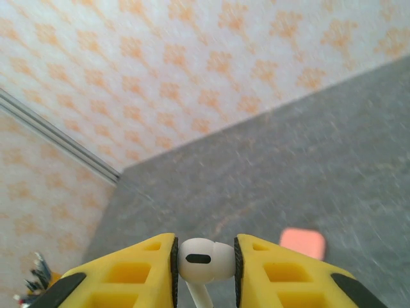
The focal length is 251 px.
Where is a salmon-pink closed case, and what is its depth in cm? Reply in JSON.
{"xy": [302, 244], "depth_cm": 33.2}
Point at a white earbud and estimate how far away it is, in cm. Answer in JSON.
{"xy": [205, 259], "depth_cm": 8.4}
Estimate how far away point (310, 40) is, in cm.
45.5
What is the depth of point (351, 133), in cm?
41.4
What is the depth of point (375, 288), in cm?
27.5
